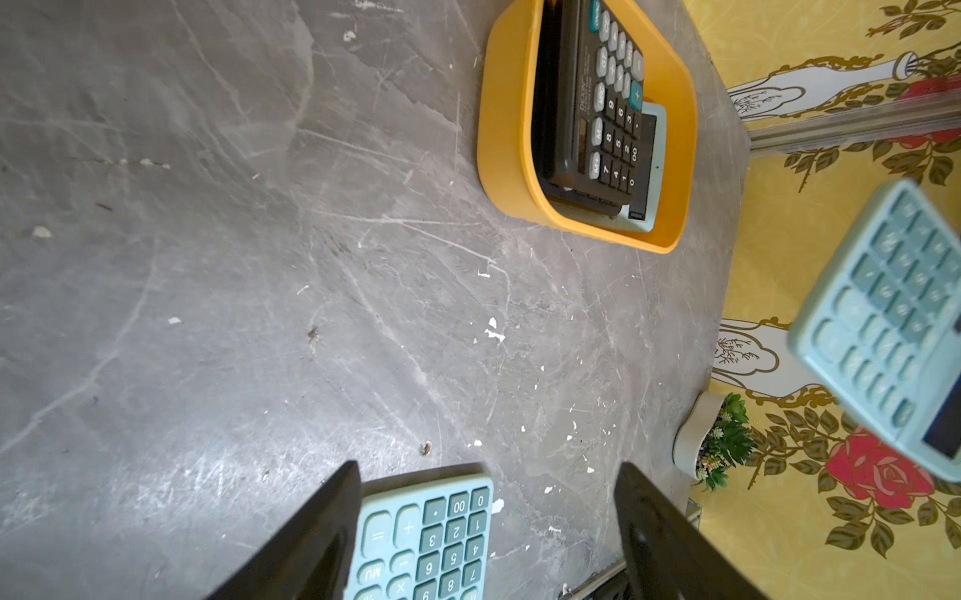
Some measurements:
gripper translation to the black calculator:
Right: 3 inches, up: 3 inches, forward: 7 inches.
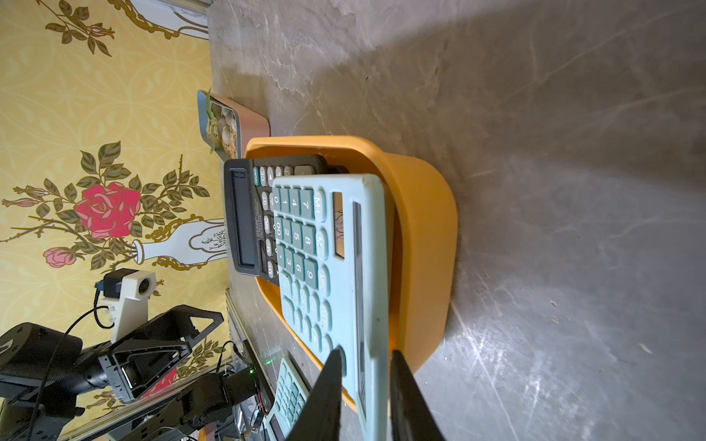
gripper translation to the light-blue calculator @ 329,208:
Left: 1 inch, up: 1 inch, forward: 2 inches.
